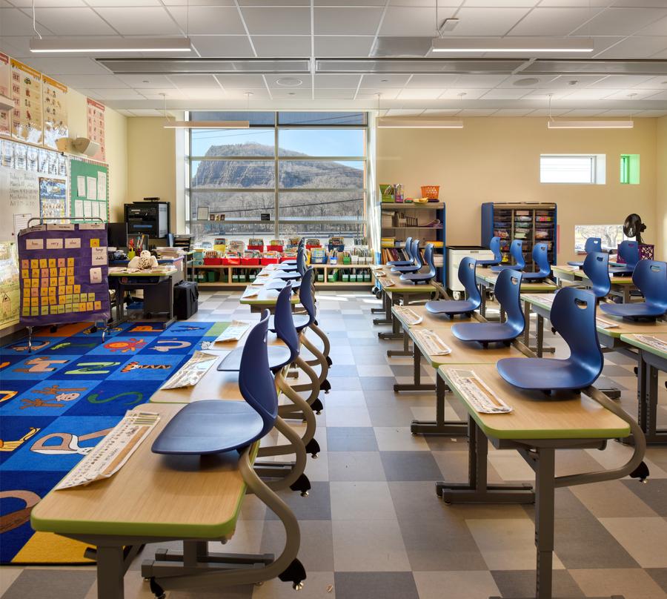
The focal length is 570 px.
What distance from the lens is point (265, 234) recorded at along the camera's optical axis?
11.8 meters

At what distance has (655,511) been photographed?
9.05ft

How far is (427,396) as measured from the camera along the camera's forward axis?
4.61m

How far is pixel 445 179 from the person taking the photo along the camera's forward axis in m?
11.1

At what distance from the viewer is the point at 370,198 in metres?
11.5

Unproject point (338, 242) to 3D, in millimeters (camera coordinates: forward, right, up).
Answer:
(11508, 98, 1163)

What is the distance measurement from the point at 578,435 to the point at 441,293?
3.57m

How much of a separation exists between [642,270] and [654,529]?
2305mm

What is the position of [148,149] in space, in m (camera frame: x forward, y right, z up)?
(11.03, -3.59, 2.91)

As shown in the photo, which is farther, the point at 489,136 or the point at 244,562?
the point at 489,136

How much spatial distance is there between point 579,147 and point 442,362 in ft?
32.7

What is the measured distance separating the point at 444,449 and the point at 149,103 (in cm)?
840

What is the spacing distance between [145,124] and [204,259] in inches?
112

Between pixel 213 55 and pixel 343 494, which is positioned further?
pixel 213 55

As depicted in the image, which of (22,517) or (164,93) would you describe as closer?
(22,517)

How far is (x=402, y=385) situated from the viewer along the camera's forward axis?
187 inches

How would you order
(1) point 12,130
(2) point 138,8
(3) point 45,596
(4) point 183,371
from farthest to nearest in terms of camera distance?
(1) point 12,130 → (2) point 138,8 → (4) point 183,371 → (3) point 45,596

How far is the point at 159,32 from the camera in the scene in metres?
6.41

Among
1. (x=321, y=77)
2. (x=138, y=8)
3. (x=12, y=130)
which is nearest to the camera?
(x=138, y=8)

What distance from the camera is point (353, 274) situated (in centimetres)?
1121

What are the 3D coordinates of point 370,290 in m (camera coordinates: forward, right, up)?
(11.12, 0.73, 0.18)

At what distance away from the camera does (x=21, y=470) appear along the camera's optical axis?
3189 mm

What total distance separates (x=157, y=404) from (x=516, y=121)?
10.5 m
